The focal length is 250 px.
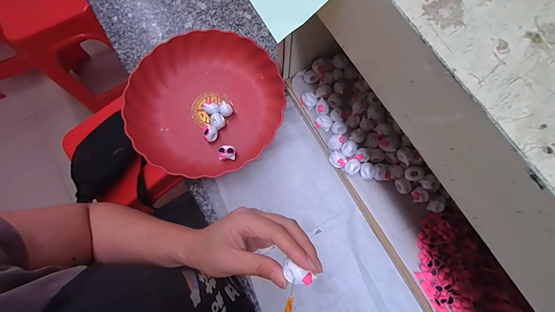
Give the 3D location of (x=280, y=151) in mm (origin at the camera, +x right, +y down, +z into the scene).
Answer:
(5, -7, 411)

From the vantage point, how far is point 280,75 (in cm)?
40.0

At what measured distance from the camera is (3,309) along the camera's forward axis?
0.542 ft

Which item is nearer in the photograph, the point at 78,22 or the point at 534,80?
the point at 534,80

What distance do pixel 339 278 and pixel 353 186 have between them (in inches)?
5.24

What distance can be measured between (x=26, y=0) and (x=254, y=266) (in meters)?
1.184

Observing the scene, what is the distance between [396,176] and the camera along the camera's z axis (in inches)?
14.71

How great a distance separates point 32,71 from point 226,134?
1.434 metres

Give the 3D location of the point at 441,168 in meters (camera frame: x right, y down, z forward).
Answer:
(0.116, 0.009, 0.178)

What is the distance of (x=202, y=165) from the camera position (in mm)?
401

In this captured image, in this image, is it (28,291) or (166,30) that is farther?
(166,30)

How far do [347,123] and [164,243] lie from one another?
0.300m

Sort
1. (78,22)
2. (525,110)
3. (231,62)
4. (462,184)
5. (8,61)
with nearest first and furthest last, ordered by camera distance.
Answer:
(525,110) < (462,184) < (231,62) < (78,22) < (8,61)

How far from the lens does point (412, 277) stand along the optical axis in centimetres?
35.1

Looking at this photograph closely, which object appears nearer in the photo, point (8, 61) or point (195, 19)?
point (195, 19)

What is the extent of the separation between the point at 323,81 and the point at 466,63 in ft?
0.944

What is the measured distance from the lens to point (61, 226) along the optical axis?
0.279m

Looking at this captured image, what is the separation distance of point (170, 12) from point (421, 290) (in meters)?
0.635

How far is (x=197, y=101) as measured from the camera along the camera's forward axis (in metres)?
0.436

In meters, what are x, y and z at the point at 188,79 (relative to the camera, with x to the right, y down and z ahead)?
(-0.159, -0.137, 0.451)

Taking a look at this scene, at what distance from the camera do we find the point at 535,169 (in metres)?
0.122

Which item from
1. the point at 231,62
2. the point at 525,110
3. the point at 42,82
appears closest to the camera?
the point at 525,110

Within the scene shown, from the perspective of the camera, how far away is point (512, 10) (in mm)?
142
